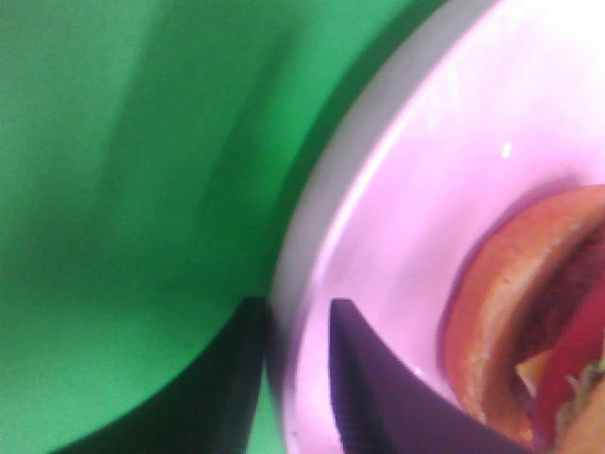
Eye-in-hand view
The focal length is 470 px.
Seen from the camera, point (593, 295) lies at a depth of 13.7 cm.
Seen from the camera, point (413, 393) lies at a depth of 8.0 cm.
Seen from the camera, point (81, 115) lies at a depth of 9.0 cm.
